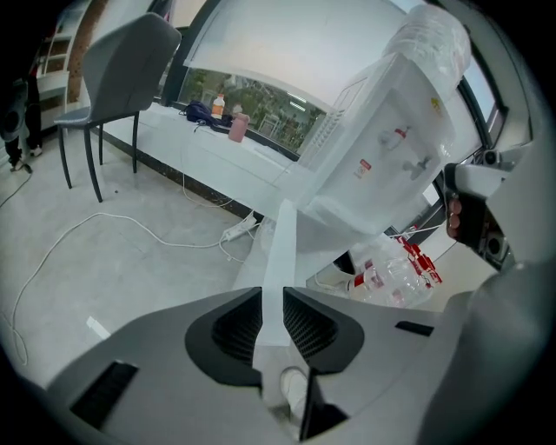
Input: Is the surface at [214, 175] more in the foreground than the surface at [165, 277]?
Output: no
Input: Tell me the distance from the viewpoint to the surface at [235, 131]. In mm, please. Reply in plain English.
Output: The surface at [235, 131] lies at roughly 555 millimeters from the camera.
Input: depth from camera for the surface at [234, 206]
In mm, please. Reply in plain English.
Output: The camera depth at the surface at [234, 206] is 742 millimeters.
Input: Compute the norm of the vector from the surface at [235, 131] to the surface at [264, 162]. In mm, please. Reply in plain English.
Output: Measured point to point, the surface at [235, 131] and the surface at [264, 162] are 219 millimeters apart.
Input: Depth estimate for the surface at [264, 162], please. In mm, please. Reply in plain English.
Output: The surface at [264, 162] is at a depth of 581 millimeters.
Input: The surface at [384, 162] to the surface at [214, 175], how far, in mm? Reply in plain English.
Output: The 3D distance between the surface at [384, 162] and the surface at [214, 175] comes to 728 millimeters.
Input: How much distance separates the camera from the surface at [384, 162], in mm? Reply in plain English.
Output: The camera sees the surface at [384, 162] at a depth of 249 millimeters.
